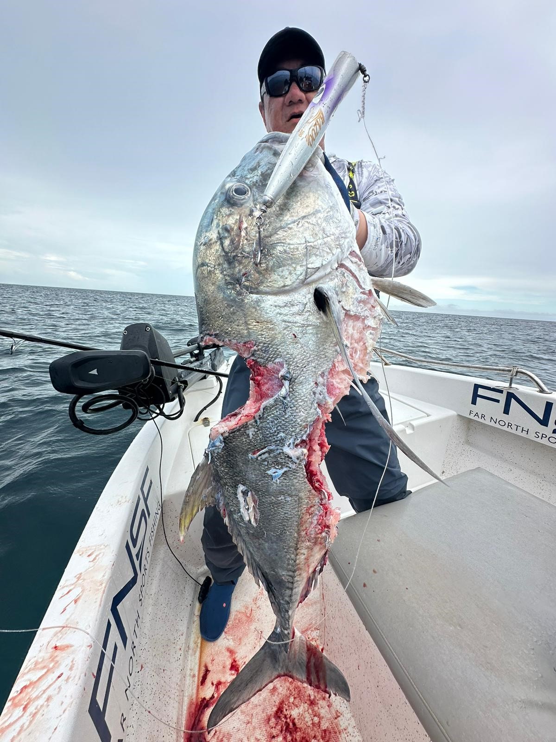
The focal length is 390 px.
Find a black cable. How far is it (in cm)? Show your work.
Location: (161, 507)
Opposite edges: (149, 410), (199, 587)
Span in pixels = sqrt((199 - 149)**2 + (587 - 410)**2) = 184 px
Actual span ~ 63.9 cm
Depth = focal length * actual span / span in pixels = 390 * 63.9 / 184 = 135.4 cm
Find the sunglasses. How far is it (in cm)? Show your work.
Location: (297, 76)
Opposite edges: (264, 86), (323, 74)
Span in pixels = sqrt((323 - 264)**2 + (86 - 74)**2) = 60 px
Actual span ~ 16.2 cm
Depth = focal length * actual span / span in pixels = 390 * 16.2 / 60 = 105.3 cm
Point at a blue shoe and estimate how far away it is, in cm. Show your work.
Location: (216, 610)
Opposite edges: (207, 640), (224, 582)
Span in pixels = sqrt((224 - 207)**2 + (640 - 582)**2) = 60 px
Actual span ~ 19.6 cm
Depth = focal length * actual span / span in pixels = 390 * 19.6 / 60 = 127.4 cm
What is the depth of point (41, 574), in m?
1.580
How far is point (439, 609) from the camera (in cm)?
79.7
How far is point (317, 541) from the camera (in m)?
0.825
